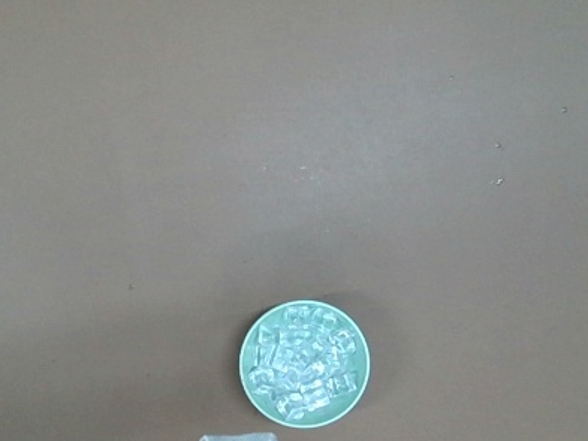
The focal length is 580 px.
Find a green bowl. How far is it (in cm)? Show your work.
Position in the image: (337, 407)
Edge pixels: (240, 364), (368, 364)
Span in the image = 368 - 240 = 128 px
Actual span ≈ 13.3 cm
Distance from the camera = focal length * actual span / span in the image = 580 * 13.3 / 128 = 60.3 cm
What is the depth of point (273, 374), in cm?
61.0
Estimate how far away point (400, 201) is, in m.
0.63
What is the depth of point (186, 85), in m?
0.62
